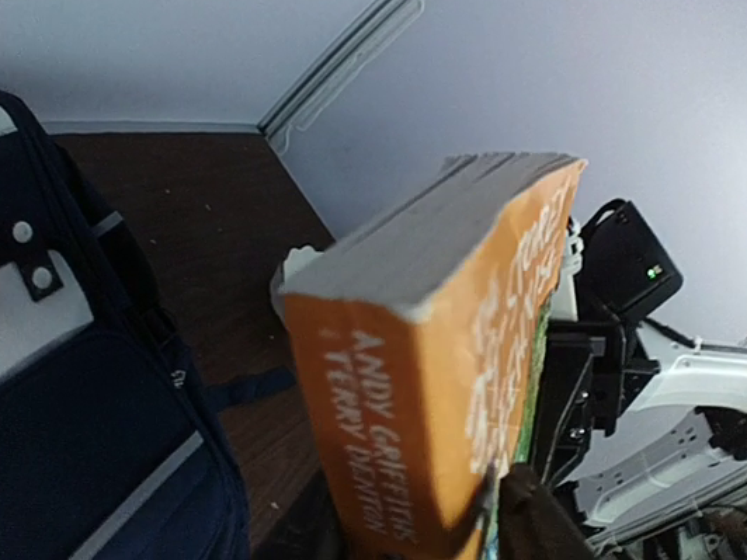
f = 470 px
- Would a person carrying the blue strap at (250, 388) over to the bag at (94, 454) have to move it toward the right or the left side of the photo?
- Left.
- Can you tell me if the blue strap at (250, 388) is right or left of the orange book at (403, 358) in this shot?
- Left.
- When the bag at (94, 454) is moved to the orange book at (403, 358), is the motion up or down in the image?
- Up.
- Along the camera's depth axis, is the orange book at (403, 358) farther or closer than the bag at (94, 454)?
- Closer.
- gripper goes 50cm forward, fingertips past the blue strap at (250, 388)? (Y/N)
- Y.
